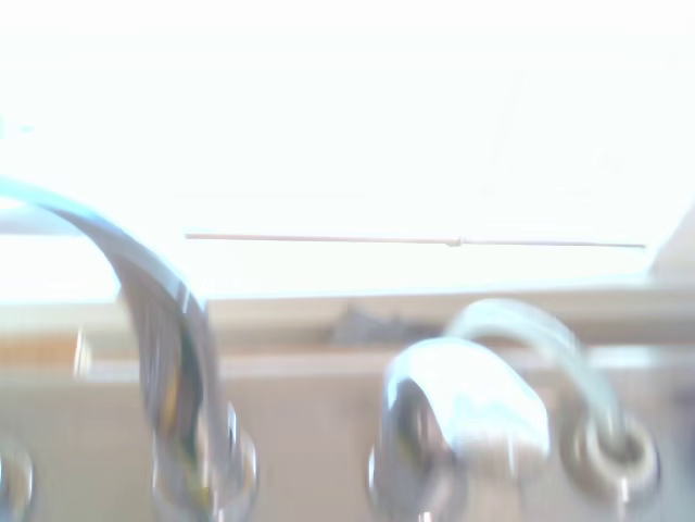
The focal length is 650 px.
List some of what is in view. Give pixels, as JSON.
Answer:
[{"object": "handle", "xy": [463, 418]}, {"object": "spout", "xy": [173, 348]}]

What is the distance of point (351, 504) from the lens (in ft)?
1.110

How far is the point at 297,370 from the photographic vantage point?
0.378m

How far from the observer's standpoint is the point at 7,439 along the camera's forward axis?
0.350 metres

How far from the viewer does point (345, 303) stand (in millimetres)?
460

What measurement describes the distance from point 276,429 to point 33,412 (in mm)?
134

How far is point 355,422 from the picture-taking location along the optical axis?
364 mm

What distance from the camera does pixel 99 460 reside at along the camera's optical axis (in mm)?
348

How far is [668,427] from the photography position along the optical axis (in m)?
0.371

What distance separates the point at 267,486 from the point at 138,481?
0.067 metres

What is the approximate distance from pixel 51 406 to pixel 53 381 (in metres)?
0.016

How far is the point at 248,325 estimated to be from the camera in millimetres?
447

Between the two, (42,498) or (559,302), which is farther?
(559,302)

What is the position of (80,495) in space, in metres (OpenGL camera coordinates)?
(-0.141, -0.118, -0.337)

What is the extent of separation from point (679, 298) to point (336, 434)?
0.272m

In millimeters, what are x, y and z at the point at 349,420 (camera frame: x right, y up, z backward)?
(-4, -87, -364)
